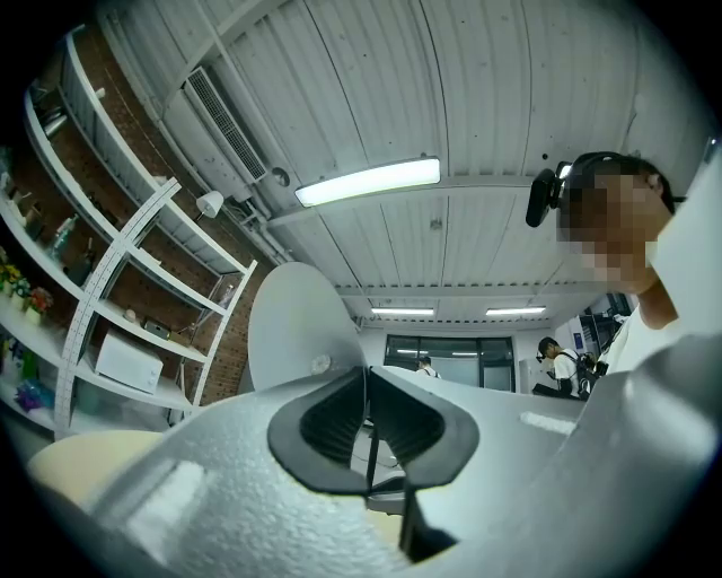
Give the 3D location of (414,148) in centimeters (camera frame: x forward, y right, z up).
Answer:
(117.2, 44.4, 116.8)

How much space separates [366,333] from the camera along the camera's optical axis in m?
4.829

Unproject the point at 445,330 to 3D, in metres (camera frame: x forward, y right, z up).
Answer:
(4.230, 2.227, -1.171)

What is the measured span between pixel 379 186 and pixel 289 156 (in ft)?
3.363

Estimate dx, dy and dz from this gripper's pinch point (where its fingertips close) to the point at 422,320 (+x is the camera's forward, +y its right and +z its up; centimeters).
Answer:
(421.1, 159.3, -83.3)

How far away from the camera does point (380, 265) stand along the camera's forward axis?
2665 millimetres

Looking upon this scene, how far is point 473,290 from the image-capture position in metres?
2.568

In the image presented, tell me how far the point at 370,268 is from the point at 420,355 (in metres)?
2.936

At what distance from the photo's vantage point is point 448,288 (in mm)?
2750

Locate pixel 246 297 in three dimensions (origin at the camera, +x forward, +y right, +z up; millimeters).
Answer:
(2010, -1533, -144)

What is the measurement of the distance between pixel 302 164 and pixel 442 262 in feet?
7.039

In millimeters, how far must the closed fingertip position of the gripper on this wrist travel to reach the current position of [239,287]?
1629

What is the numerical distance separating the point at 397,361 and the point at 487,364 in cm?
237.1

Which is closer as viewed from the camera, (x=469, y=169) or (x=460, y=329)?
(x=469, y=169)

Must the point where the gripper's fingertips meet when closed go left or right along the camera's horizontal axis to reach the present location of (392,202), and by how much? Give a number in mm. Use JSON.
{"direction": "right", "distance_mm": 311}

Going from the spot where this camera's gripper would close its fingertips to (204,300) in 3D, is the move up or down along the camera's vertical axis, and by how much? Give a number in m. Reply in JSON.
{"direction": "down", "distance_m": 0.056}

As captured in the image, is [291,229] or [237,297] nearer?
[237,297]

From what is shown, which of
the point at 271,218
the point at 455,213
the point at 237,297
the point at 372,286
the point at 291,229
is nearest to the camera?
the point at 237,297

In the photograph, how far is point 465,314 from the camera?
360.5cm

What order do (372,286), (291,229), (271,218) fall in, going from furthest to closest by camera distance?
(372,286), (291,229), (271,218)

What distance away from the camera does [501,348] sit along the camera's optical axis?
3.589 m

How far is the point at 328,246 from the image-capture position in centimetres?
250.4

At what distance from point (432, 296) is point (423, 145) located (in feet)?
7.390

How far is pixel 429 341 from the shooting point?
4350mm

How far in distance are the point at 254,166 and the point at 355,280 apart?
7.642 ft

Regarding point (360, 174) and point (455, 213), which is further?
point (455, 213)

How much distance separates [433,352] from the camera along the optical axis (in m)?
4.153
